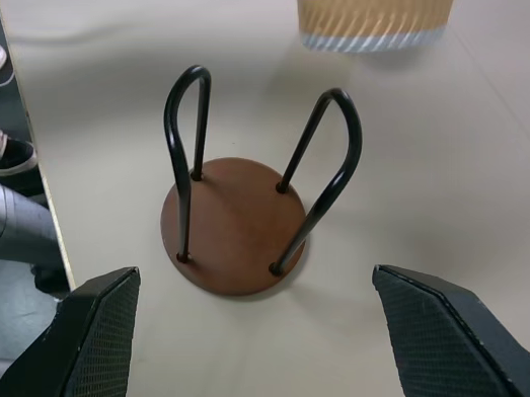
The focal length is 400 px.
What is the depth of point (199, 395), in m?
0.264
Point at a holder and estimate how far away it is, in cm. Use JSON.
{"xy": [247, 217], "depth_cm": 30.0}
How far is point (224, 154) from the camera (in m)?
0.326
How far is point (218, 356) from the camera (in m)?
0.273
